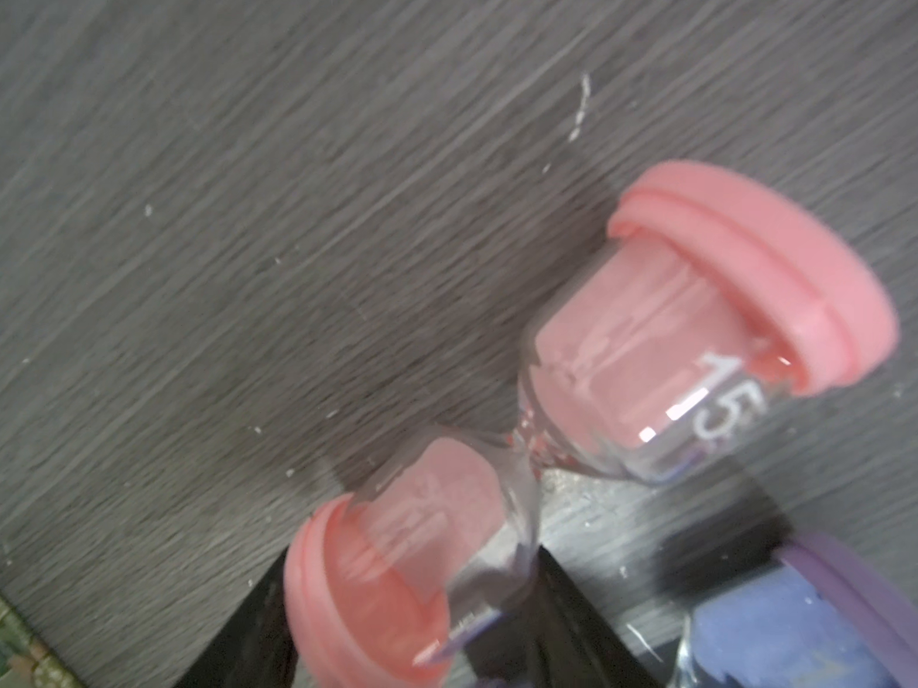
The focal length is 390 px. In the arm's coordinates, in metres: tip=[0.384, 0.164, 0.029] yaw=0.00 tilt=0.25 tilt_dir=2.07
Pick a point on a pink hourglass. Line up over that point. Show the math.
Pink hourglass: at (725, 311)
Spot straight below the gripper: (439, 511)
Error right in the image ≈ 0.048 m
Error up in the image ≈ 0.061 m
Image right, in the arm's axes = (cos(yaw), sin(yaw)) = (cos(0.00), sin(0.00)) = (1.000, 0.000)
Image up, in the arm's axes = (-sin(yaw), cos(yaw)) = (0.000, 1.000)
Move = error right × image right + error up × image up = 0.048 × (1.000, 0.000) + 0.061 × (0.000, 1.000) = (0.048, 0.061) m
Goal = tip + move = (0.384, 0.164) + (0.048, 0.061) = (0.432, 0.225) m
Length of the move = √(0.048² + 0.061²) = 0.078 m
Lined up to begin with (within 0.02 m)? 0.078 ≥ 0.02, so no
